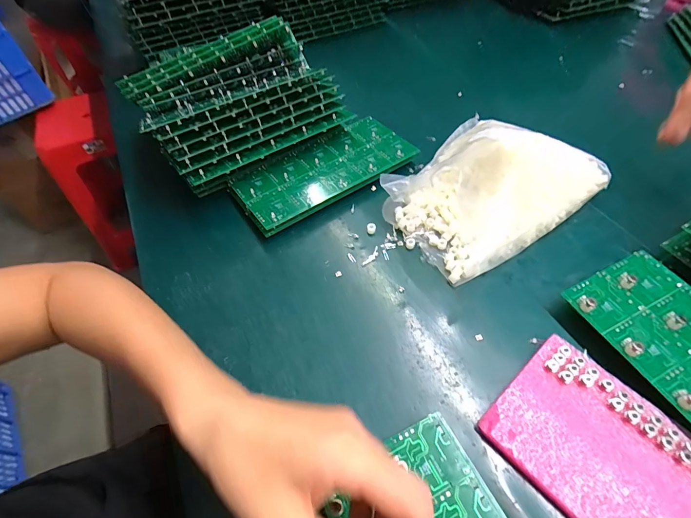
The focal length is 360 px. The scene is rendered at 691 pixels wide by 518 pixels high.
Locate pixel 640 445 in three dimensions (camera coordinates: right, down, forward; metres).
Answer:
(0.216, 0.137, 0.261)

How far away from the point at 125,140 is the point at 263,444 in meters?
1.060

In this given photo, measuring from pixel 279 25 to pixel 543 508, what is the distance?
55.7cm

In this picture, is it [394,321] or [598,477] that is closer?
[598,477]

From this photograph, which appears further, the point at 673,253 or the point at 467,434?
the point at 673,253

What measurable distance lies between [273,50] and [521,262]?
413 millimetres

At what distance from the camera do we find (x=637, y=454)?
258mm

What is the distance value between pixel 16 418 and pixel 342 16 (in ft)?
4.824

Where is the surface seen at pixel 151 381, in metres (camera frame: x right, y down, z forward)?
(-0.117, 0.074, 0.215)

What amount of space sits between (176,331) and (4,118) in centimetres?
138.8

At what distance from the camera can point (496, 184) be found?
0.373m

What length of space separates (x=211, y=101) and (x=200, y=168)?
0.125 m

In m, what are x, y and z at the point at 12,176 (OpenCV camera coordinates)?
(-1.169, -0.290, 1.251)

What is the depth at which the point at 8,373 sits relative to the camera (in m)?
1.128

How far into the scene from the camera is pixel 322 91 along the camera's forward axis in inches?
18.07

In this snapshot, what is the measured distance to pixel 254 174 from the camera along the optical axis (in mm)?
450

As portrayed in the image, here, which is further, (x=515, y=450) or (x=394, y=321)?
(x=394, y=321)

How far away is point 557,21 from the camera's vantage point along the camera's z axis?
2.422ft

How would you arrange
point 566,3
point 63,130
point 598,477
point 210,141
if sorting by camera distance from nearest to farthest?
point 598,477
point 210,141
point 566,3
point 63,130

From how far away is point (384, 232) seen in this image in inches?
15.97

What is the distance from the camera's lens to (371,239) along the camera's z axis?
1.321ft

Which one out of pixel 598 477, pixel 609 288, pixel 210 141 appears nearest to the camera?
pixel 598 477

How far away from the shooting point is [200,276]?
38.1cm
